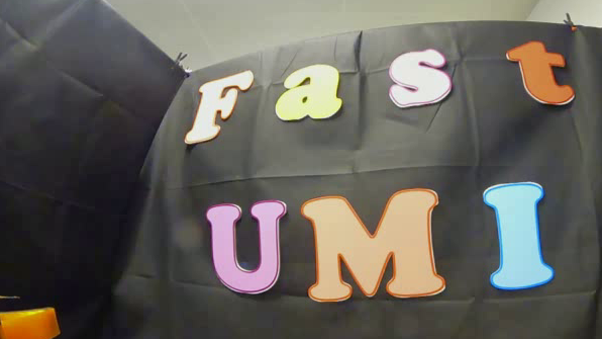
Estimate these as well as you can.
### distance camera pixel (x=501, y=261)
(1) 1.052 m
(2) 0.632 m
2

### distance camera pixel (x=246, y=201)
(1) 0.958 m
(2) 0.548 m
1

### distance camera pixel (x=259, y=70)
(1) 0.253 m
(2) 0.120 m
(3) 1.121 m
(4) 0.532 m
3

### distance camera pixel (x=103, y=230)
(1) 0.259 m
(2) 2.020 m
(3) 1.019 m
(4) 0.514 m
3

